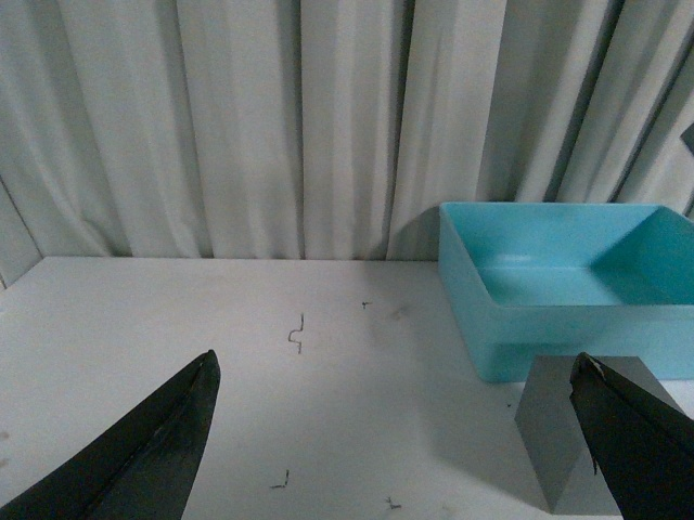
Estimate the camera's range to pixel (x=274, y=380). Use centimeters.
About 44.6 cm.
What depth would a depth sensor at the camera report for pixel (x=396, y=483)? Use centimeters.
Around 35.0 cm.
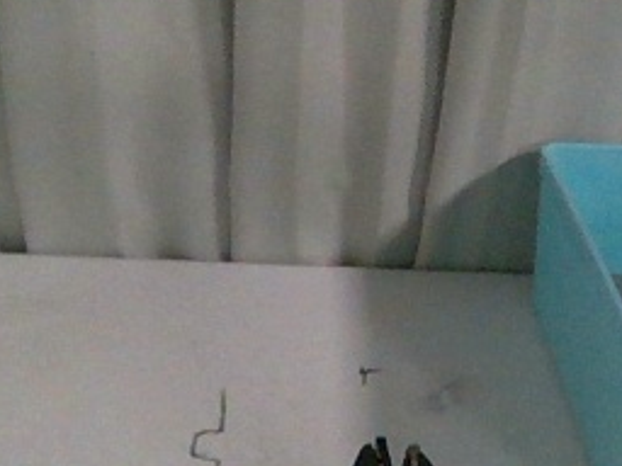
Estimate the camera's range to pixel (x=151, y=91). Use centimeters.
About 56.5 cm.
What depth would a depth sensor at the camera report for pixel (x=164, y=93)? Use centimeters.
Around 56.7 cm.
